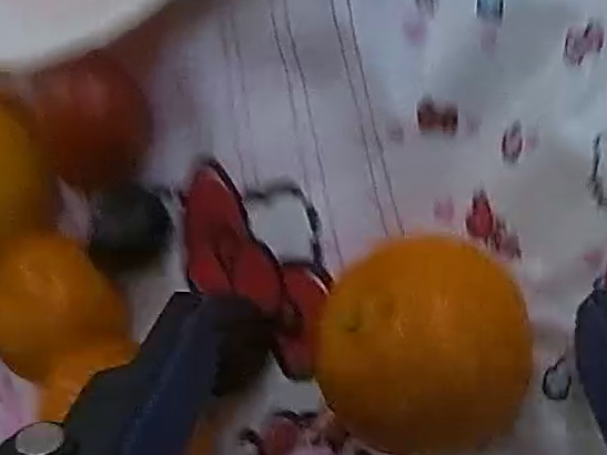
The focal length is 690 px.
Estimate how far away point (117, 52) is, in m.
0.186
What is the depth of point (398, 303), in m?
0.120
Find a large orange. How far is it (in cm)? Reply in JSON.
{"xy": [421, 364], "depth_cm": 11.4}
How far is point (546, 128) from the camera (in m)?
0.138
